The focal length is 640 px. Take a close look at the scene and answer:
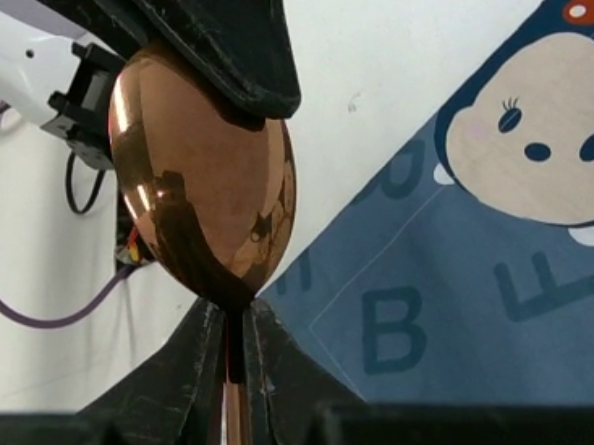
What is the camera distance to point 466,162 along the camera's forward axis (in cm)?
43.7

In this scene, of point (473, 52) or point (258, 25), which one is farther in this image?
point (473, 52)

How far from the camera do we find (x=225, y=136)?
13.1 cm

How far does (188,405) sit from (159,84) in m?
0.07

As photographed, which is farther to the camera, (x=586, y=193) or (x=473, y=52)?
(x=473, y=52)

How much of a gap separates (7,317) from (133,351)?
0.22 m

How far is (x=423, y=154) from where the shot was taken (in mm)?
458

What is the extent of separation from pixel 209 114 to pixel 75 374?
509mm

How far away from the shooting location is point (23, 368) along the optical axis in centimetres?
62.2

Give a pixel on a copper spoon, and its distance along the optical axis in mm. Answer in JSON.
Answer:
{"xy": [207, 186], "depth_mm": 125}

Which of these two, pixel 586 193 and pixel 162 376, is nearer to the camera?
pixel 162 376

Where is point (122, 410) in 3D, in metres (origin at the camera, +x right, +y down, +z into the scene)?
(-0.022, 0.024, 0.078)

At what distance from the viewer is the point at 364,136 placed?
49.6 centimetres

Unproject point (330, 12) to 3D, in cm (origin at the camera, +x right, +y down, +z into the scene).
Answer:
(3.0, -18.9, 57.5)

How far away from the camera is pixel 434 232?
1.409ft

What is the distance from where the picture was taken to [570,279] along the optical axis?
37.1 cm

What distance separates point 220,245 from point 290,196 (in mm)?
21

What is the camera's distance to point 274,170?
0.444 ft
